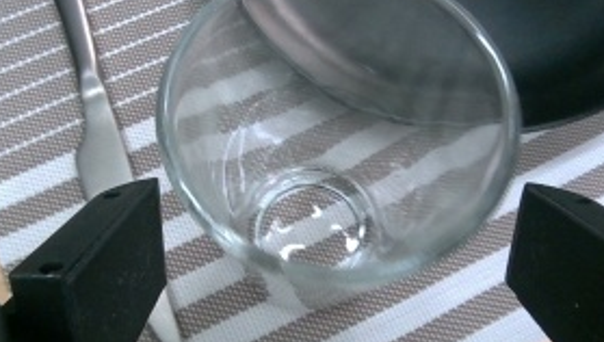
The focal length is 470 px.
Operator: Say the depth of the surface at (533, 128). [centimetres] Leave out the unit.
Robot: 17.0
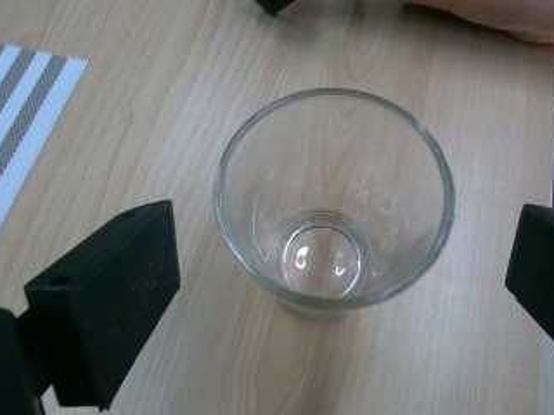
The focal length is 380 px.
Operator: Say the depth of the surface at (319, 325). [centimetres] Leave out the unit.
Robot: 19.2
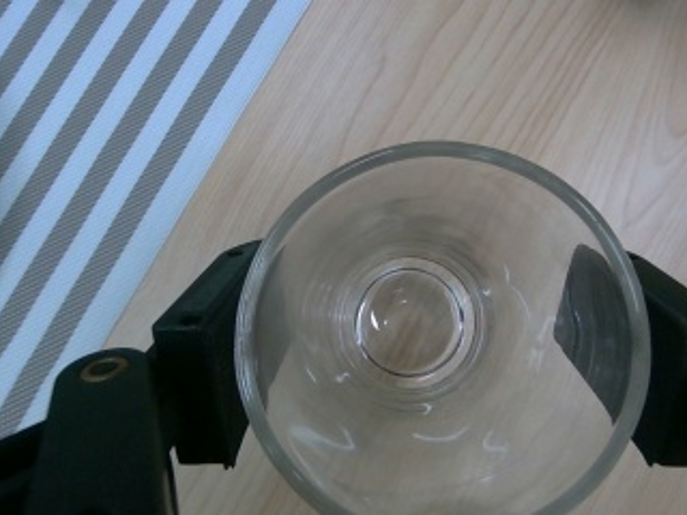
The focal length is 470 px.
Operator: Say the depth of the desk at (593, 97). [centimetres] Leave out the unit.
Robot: 19.7
